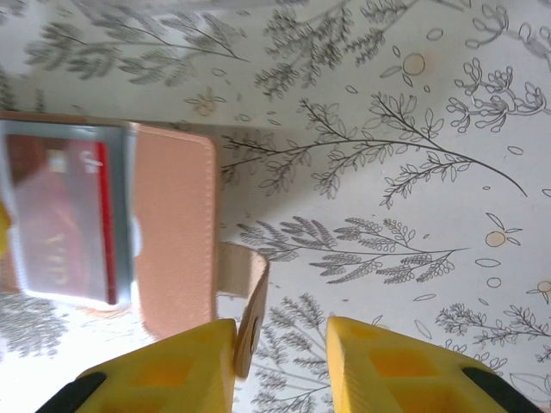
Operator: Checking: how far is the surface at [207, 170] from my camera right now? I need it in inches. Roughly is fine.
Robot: ~5 in
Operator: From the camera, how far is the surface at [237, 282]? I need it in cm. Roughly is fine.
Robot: ~17 cm
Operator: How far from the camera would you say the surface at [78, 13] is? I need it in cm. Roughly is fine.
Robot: ~16 cm
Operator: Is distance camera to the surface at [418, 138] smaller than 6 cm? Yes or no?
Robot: No
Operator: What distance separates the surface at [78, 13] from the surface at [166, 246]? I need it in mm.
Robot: ~117 mm
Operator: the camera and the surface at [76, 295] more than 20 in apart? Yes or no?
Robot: No
